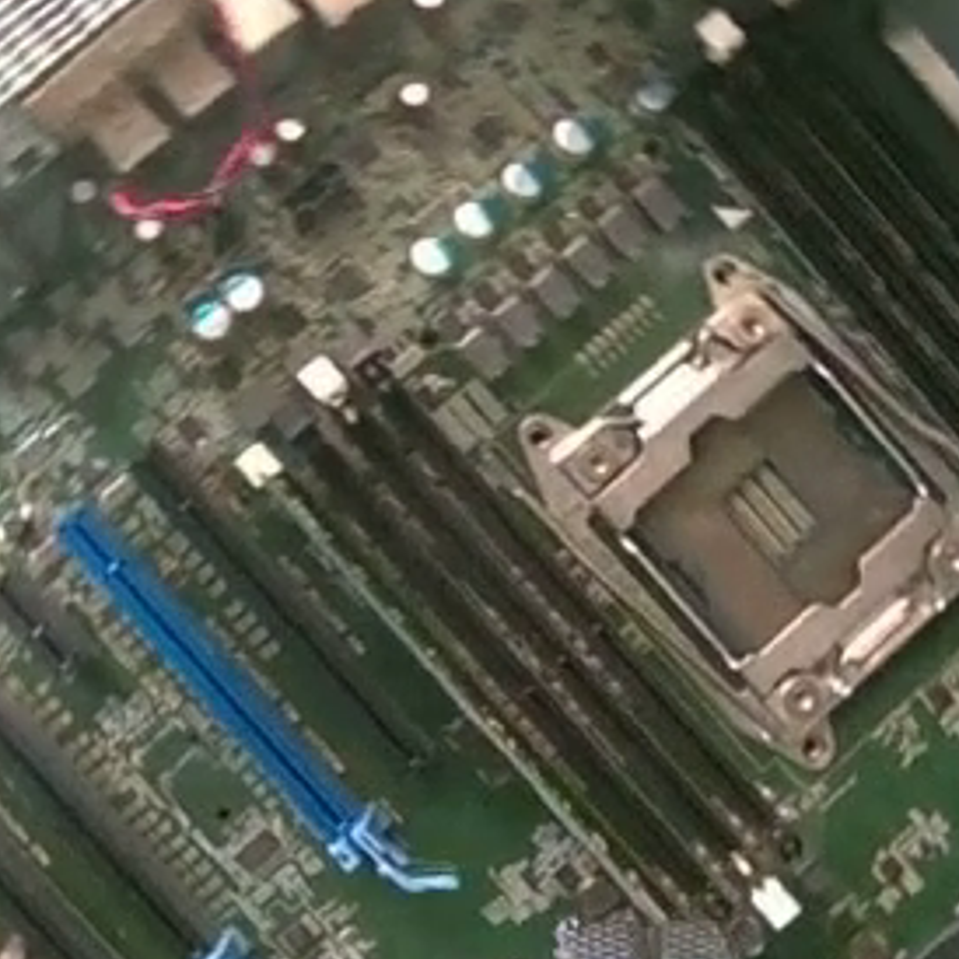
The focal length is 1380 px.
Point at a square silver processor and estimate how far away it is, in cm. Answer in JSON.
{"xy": [761, 498], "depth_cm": 31.5}
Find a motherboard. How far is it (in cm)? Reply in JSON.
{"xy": [544, 477], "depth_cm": 31.1}
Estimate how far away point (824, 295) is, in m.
0.319
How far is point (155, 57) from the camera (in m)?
0.291
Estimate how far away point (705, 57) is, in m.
0.305
